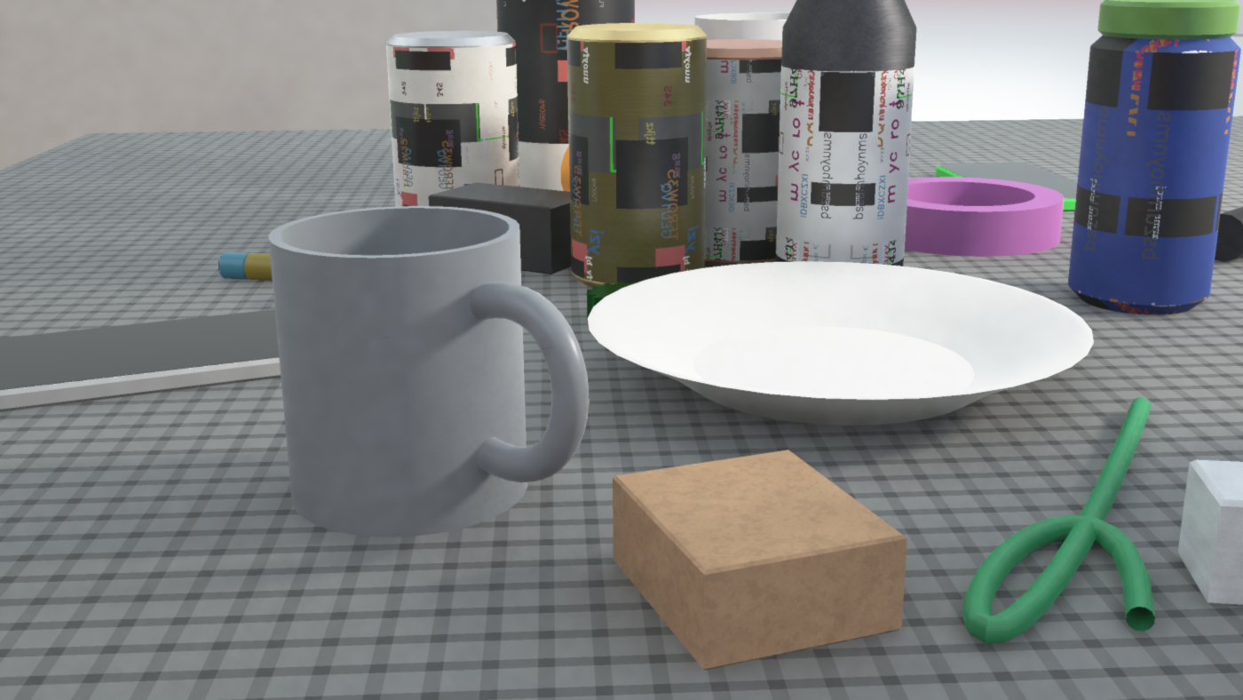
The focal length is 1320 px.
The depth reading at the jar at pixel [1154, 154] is 56.3 centimetres.
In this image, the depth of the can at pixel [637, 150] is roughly 60.8 centimetres.
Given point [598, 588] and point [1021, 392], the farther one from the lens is point [1021, 392].
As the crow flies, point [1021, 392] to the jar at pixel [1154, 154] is 14.6 centimetres.
